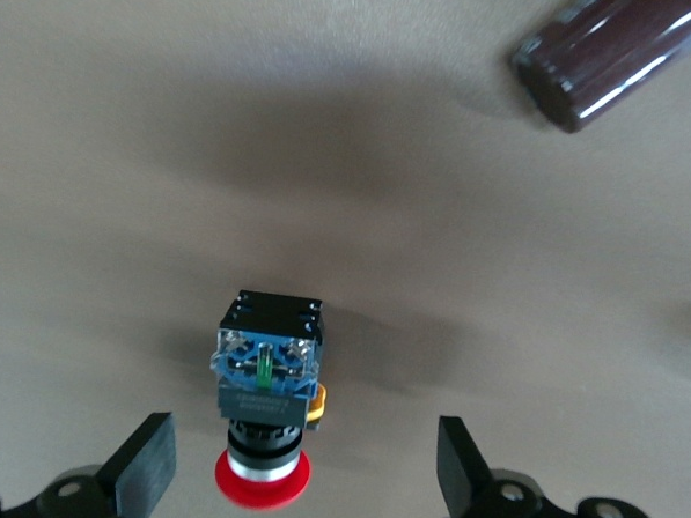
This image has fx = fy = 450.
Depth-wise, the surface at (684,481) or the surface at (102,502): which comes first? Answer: surface at (102,502)
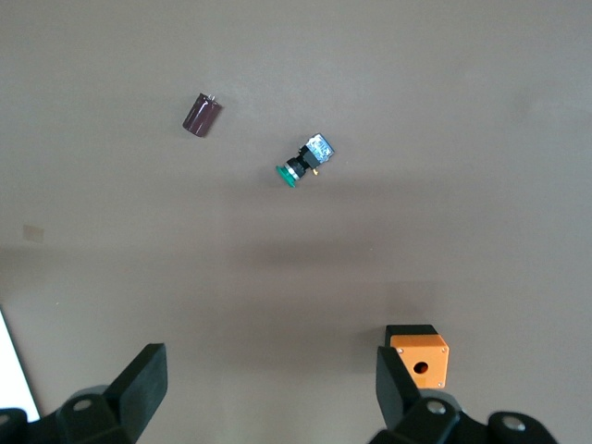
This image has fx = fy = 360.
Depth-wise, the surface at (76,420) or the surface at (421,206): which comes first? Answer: surface at (76,420)
